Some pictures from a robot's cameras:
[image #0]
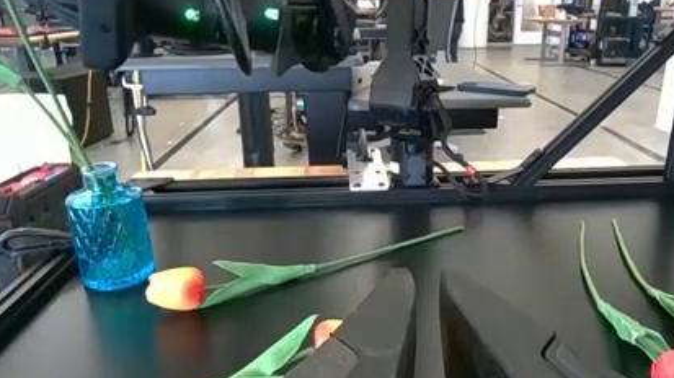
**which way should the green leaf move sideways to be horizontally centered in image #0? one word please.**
left

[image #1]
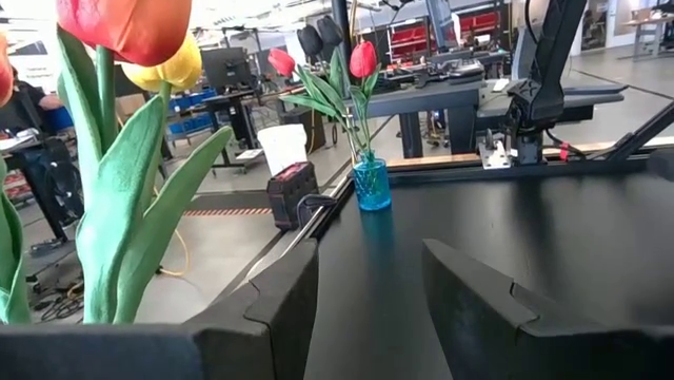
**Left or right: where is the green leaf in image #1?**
left

